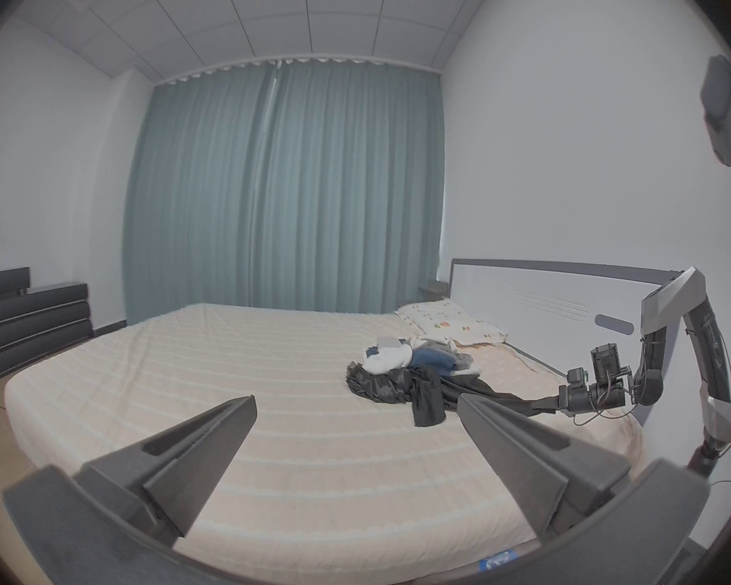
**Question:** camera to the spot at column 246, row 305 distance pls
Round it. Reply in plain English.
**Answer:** The estimated depth of the spot at column 246, row 305 from the camera is 6 feet.

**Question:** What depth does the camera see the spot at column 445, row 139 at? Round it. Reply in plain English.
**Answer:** In camera coordinates, the spot at column 445, row 139 has a depth of 6 feet.

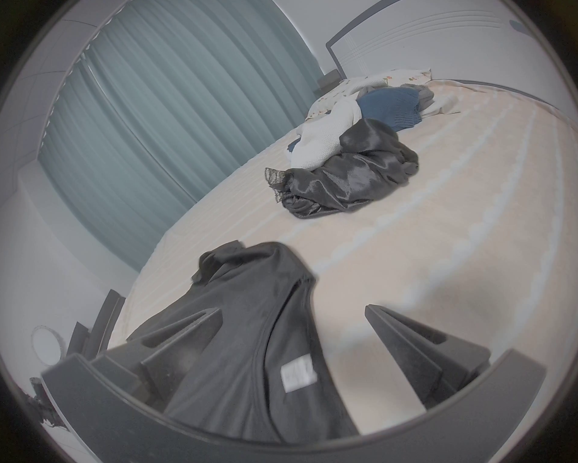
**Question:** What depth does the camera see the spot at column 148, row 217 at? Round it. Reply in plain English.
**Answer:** In camera coordinates, the spot at column 148, row 217 has a depth of 5 feet.

